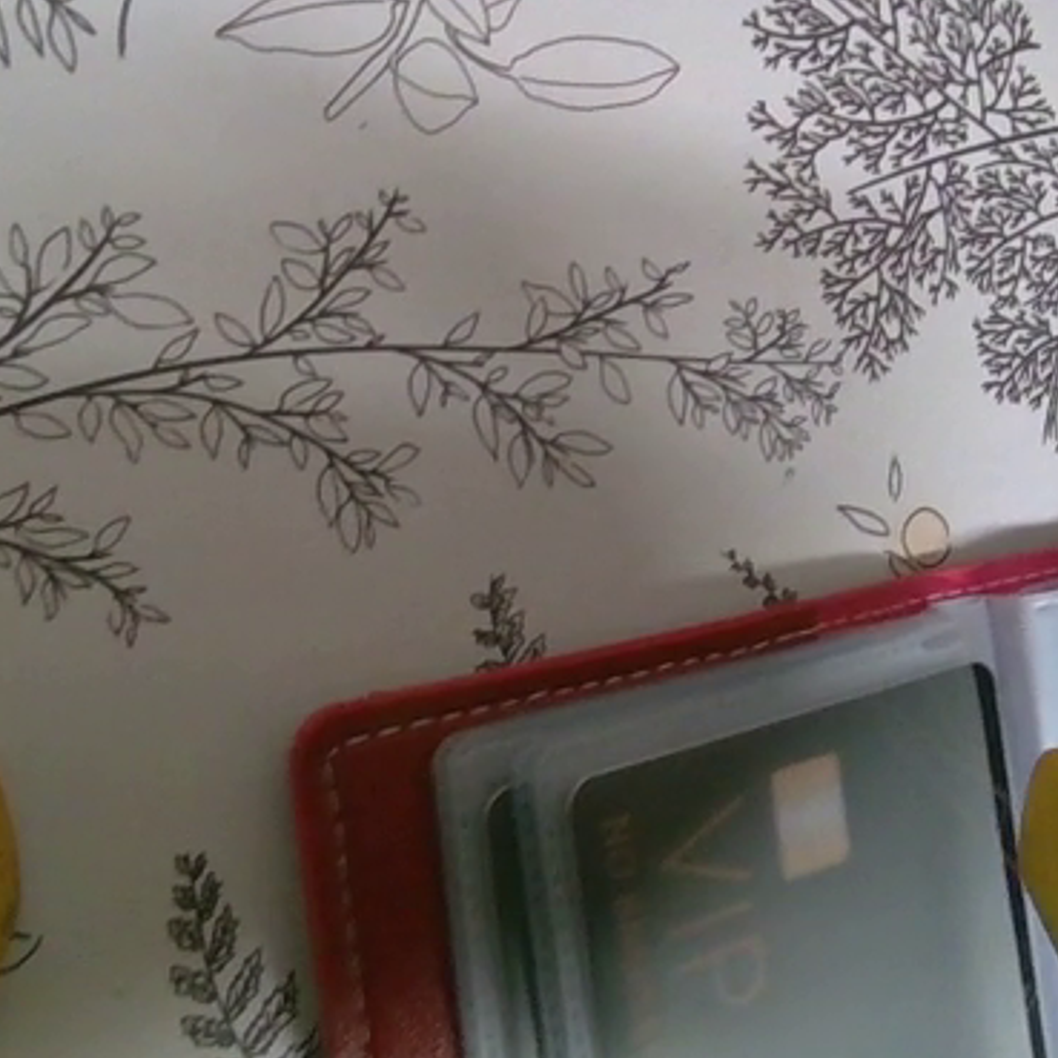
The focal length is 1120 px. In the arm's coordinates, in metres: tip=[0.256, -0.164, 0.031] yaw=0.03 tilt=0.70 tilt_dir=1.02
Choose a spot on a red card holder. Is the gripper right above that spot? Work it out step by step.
Red card holder: pixel (362, 755)
Where the gripper would land: (506, 766)
Error right in the picture ~ -0.012 m
Error up in the picture ~ 0.001 m
Picture right, in the arm's axes = (cos(yaw), sin(yaw)) = (cos(0.03), sin(0.03)) = (1.000, 0.030)
Picture up, in the arm's axes = (-sin(yaw), cos(yaw)) = (-0.030, 1.000)
Move = error right * picture right + error up * picture up = -0.012 * (1.000, 0.030) + 0.001 * (-0.030, 1.000) = (-0.012, 0.001) m
Target = tip + move = (0.256, -0.164) + (-0.012, 0.001) = (0.244, -0.163) m
Distance to move = sqrt((-0.012)**2 + 0.001**2) = 0.012 m
Lined up (within 0.02 m)? 0.012 < 0.02, so yes
